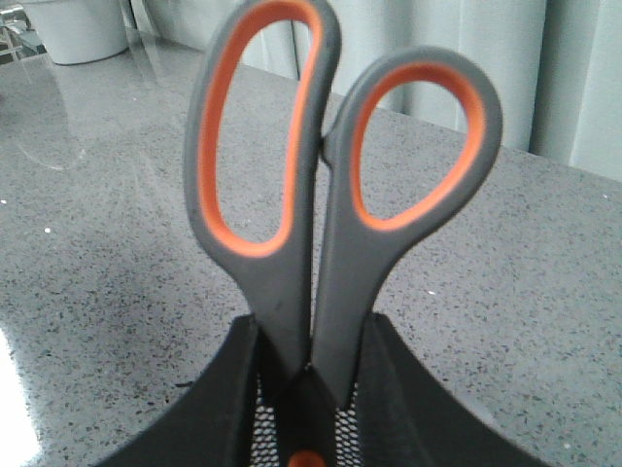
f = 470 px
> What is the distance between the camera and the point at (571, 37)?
39.6cm.
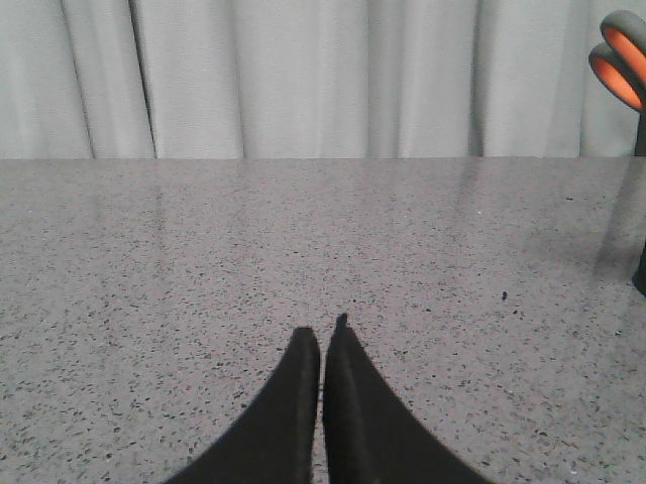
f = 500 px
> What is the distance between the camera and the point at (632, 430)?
22.2cm.
